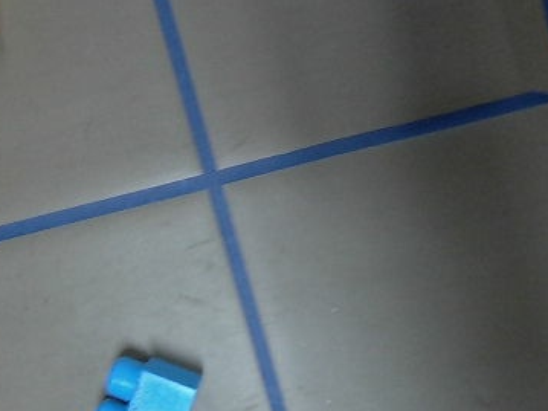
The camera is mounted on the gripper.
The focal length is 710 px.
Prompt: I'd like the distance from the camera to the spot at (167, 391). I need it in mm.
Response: 449 mm

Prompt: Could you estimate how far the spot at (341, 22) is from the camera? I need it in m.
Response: 0.460 m

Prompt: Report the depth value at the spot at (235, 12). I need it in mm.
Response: 461 mm

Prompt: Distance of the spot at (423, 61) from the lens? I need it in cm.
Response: 46.0 cm

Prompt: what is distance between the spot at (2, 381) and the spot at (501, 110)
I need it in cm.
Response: 38.1 cm

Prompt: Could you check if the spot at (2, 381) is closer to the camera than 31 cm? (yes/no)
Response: no

